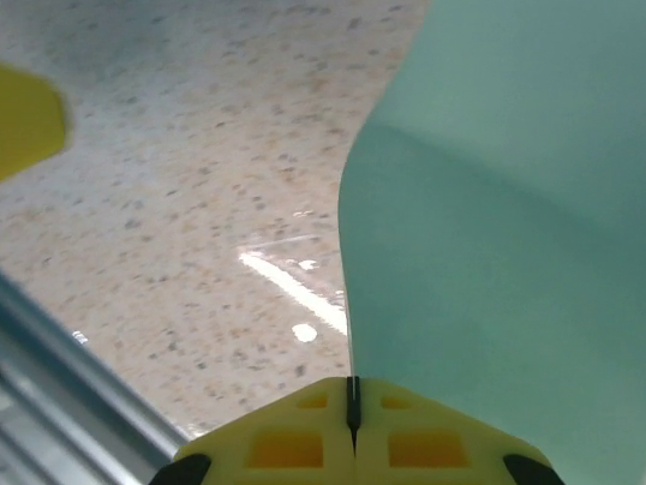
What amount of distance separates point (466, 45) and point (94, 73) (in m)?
0.162

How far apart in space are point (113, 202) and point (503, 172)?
0.551 ft

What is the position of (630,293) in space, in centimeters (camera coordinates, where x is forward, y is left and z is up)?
(13.8, -9.4, -1.6)

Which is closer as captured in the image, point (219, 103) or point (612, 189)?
point (612, 189)

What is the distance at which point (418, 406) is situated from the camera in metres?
0.076

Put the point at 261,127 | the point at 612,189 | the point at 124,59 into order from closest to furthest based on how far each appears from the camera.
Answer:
the point at 612,189 < the point at 261,127 < the point at 124,59

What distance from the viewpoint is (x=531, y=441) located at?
6.11 inches

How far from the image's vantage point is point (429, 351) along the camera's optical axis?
16.7 centimetres

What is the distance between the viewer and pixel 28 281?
24.7 cm

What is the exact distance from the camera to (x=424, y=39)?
0.504ft

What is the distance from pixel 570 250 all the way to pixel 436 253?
0.043 meters

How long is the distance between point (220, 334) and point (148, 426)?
0.066 meters

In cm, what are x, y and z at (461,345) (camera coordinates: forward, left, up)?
(16.2, -4.8, -3.6)

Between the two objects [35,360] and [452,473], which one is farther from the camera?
[35,360]

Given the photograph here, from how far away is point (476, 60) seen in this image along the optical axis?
14.7 centimetres

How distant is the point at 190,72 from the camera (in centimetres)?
19.2

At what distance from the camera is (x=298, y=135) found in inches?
6.96

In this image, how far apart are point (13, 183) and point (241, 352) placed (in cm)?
14.9

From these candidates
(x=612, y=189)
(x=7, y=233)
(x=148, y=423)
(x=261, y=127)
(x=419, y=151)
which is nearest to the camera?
(x=612, y=189)

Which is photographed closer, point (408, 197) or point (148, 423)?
point (408, 197)

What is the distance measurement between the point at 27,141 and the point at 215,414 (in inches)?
5.80

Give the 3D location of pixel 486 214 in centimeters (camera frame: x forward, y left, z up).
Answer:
(15.2, -5.4, 0.9)

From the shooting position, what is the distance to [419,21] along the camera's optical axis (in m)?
0.153
